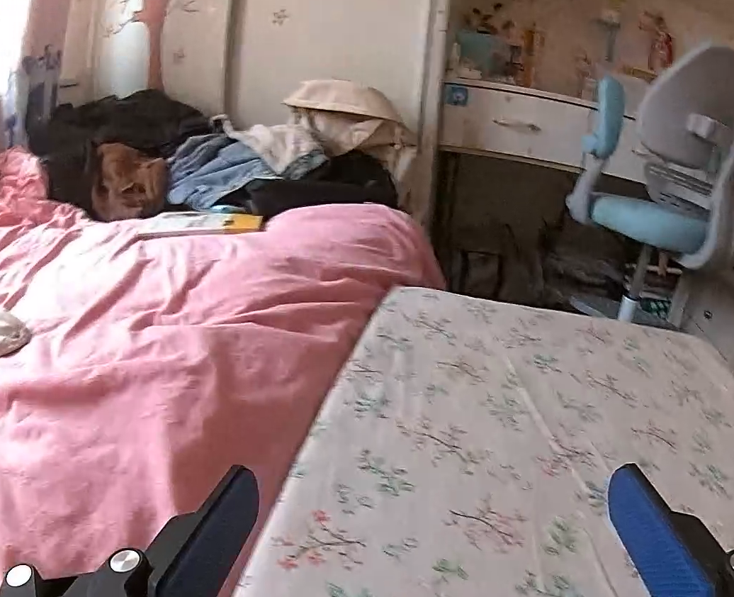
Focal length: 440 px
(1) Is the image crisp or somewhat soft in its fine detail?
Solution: Somewhat soft
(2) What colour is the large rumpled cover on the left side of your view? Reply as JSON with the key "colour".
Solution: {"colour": "pink"}
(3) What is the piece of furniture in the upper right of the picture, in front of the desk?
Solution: It is a swivel desk chair.
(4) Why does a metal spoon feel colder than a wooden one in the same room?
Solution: Metal conducts heat away from your hand faster than wood does.
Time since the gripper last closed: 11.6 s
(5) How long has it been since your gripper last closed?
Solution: 11.6 seconds
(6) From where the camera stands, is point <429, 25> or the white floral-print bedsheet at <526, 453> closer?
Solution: The white floral-print bedsheet at <526, 453>.
